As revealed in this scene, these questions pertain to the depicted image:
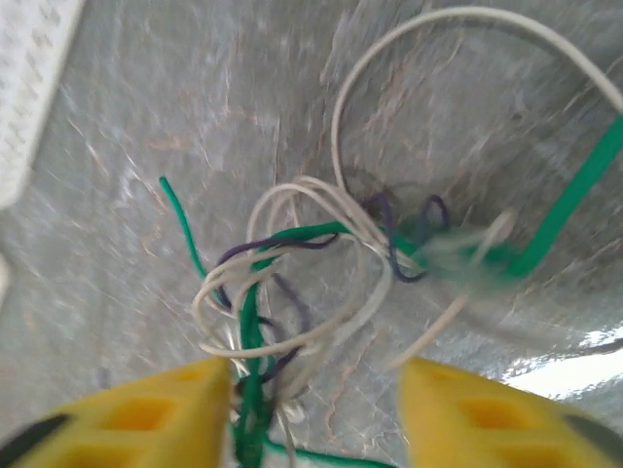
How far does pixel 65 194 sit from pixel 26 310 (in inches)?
5.64

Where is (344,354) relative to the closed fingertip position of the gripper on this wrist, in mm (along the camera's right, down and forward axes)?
(11, 12, 53)

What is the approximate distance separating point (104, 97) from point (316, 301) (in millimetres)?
138

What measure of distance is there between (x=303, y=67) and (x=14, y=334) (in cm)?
36.2

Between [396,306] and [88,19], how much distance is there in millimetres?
179

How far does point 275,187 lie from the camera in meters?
0.141

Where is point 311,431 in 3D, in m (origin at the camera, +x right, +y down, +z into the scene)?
(-0.002, 0.089, 0.168)

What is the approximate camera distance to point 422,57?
104mm

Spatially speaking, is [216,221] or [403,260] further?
[216,221]

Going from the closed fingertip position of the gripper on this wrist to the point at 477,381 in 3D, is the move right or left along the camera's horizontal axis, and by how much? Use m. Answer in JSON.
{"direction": "right", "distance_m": 0.032}

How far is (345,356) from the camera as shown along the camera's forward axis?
146 millimetres

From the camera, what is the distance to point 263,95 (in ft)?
0.436

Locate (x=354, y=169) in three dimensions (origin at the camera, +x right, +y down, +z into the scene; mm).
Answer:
(13, -20, 123)

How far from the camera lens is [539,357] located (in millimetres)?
110

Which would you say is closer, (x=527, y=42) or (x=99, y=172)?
(x=527, y=42)

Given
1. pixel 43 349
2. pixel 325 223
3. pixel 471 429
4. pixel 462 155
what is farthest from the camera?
pixel 43 349

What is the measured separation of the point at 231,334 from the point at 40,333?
0.221 metres

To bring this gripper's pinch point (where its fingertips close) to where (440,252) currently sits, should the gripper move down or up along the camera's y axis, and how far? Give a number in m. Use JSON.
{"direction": "up", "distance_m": 0.029}

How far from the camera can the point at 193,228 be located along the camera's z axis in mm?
171

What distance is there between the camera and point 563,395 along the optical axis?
0.358ft

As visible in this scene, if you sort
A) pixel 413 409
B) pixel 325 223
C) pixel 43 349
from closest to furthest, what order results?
pixel 413 409 → pixel 325 223 → pixel 43 349

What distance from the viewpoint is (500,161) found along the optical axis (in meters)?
0.101

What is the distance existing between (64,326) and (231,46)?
9.58 inches

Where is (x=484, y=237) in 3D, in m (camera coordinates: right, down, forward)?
(0.048, 0.002, 0.108)

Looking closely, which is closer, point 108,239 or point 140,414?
point 140,414

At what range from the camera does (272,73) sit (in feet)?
0.423

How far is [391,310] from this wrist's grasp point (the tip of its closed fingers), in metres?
0.046
